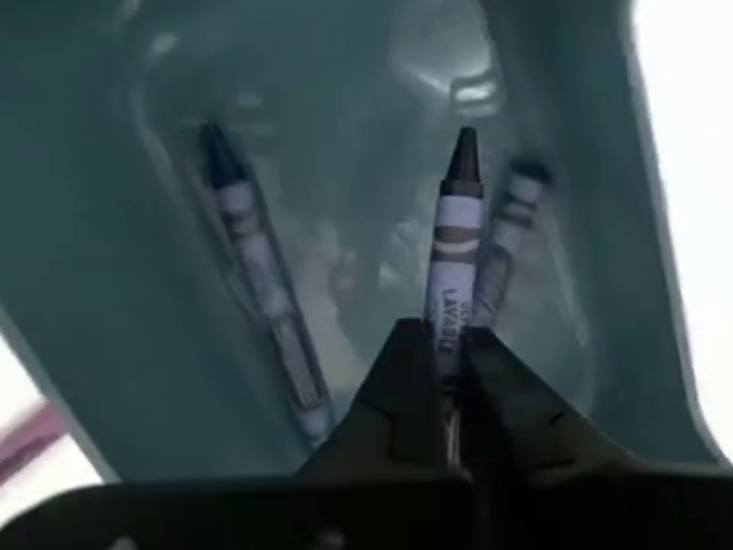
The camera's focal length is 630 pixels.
- Which is at less depth: the dark-blue tray near <33, 192> or point <245, 417>? Return JSON.
- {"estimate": "dark-blue tray near <33, 192>"}
- Depth estimate for point <510, 78>, please. (in centimeters) Return JSON.
- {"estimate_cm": 13.4}
- What distance separates point <388, 305> from the camera, in centimeters? Return JSON.
- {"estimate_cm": 15.1}
